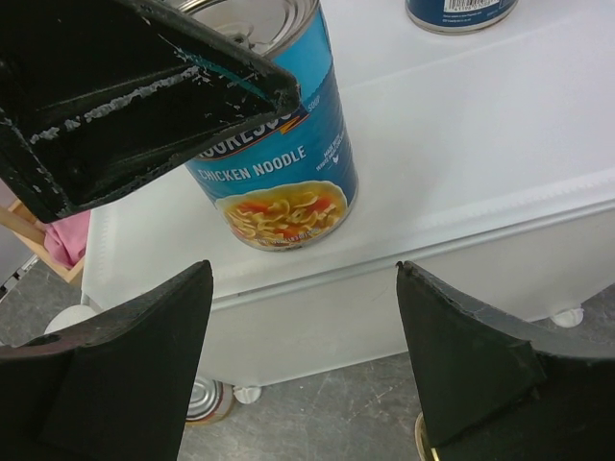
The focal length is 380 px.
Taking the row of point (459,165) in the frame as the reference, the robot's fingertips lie below it.
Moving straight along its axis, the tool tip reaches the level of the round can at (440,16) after 8.4 in.
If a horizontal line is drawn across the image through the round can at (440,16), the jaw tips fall below it.
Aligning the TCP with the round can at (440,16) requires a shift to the right.
